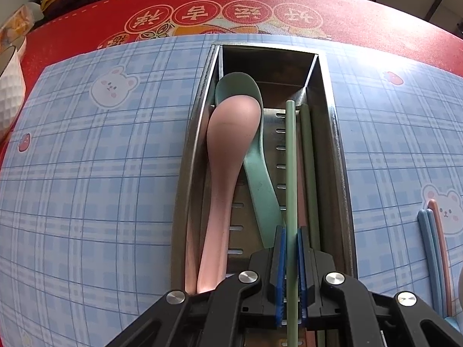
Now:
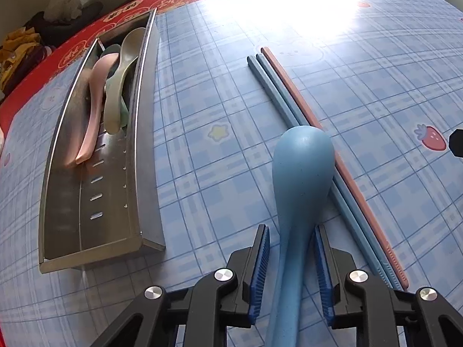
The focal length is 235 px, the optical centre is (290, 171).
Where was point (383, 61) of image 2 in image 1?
out of view
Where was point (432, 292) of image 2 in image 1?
on the gripper
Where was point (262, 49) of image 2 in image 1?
[433, 204]
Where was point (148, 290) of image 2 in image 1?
on the gripper
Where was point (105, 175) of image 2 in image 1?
hidden
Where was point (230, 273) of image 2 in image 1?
on the gripper
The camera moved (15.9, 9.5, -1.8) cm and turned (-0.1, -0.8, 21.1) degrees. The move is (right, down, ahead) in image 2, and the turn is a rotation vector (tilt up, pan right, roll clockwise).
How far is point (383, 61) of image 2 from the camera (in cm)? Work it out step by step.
Match in image 1: out of view, so can't triangulate
Depth by eye ≈ 20.6 cm
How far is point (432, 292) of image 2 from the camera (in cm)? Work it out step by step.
Match in image 1: it moves with the camera, so can't triangulate
Depth by eye ≈ 6.3 cm
